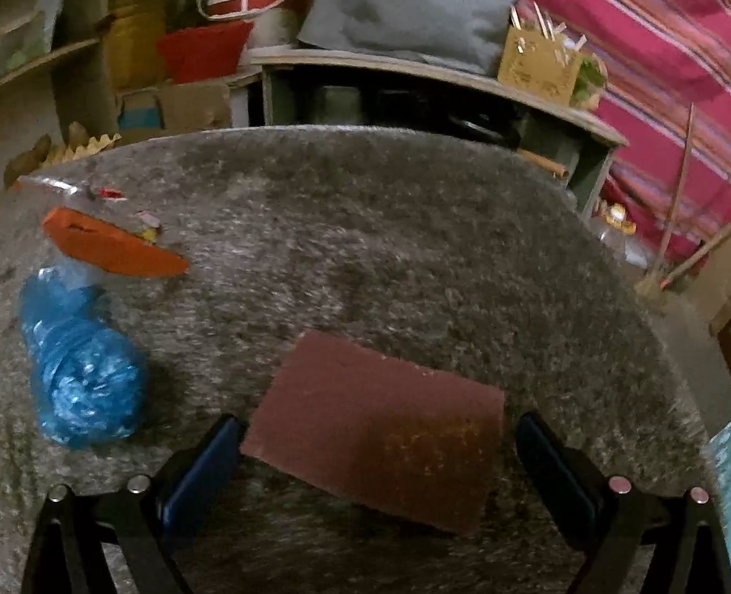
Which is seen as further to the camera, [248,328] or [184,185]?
[184,185]

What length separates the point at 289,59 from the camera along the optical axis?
53.4 centimetres

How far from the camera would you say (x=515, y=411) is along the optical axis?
122 millimetres

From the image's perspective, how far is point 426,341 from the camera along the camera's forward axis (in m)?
0.145

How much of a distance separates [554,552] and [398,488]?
68 mm

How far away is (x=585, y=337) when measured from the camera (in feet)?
0.495

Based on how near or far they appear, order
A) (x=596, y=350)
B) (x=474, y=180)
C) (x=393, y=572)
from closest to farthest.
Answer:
1. (x=393, y=572)
2. (x=596, y=350)
3. (x=474, y=180)

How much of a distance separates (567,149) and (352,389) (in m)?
0.732

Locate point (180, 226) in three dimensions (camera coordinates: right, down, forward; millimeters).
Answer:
(-124, -48, 195)

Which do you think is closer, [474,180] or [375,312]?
[375,312]

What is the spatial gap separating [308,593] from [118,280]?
0.187 meters

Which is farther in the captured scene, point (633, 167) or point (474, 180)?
point (633, 167)

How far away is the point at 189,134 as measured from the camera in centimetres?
28.6

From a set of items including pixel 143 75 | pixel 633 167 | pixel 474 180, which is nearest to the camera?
pixel 474 180

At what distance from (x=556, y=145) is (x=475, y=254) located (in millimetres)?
627

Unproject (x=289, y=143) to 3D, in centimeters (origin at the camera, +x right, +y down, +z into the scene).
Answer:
(-7.1, -14.3, 28.2)

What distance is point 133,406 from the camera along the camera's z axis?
0.092 meters

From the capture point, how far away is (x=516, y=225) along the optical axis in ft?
0.714

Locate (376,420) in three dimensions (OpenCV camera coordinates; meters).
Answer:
(0.004, 0.042, 0.107)

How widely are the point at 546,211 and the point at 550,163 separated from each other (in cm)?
37.9

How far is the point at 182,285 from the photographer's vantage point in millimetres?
160

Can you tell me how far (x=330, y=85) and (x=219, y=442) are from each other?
2.512 feet

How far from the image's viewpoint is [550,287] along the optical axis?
175 millimetres
